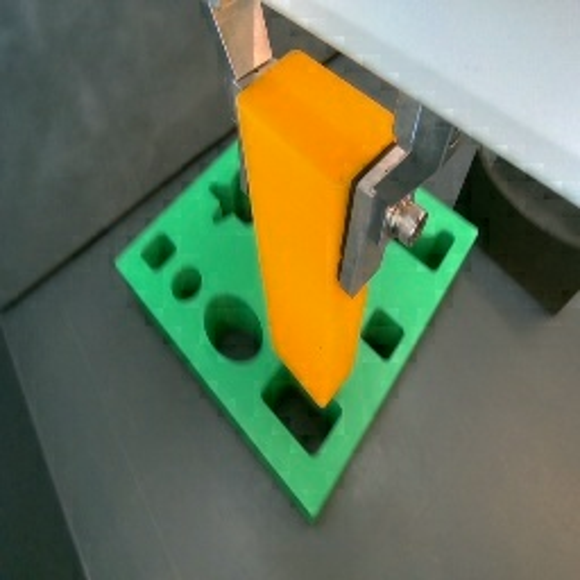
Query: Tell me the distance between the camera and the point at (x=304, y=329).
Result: 7 in
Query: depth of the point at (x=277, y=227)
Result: 6 in
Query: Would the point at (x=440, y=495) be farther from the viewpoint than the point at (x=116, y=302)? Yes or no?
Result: no
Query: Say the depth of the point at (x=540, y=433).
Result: 11 in
